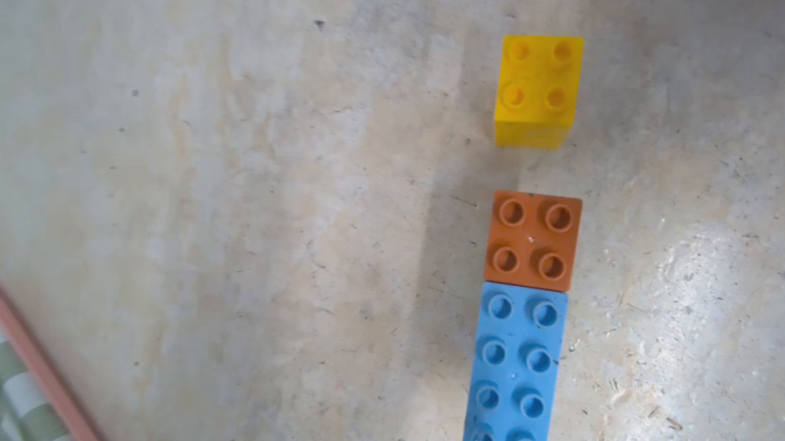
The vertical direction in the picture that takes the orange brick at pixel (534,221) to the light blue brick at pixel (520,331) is down.
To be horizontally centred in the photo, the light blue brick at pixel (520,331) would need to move left.
